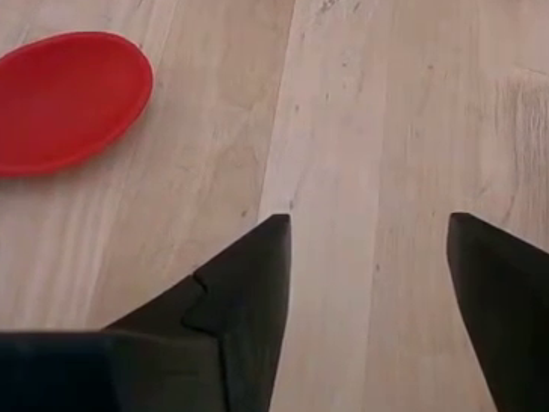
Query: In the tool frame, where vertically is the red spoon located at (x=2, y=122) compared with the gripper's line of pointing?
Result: 11 millimeters up.
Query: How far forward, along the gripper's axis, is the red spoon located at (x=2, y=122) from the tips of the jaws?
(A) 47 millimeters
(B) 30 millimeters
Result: A
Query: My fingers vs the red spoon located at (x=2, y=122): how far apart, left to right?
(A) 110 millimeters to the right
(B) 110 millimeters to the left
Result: B
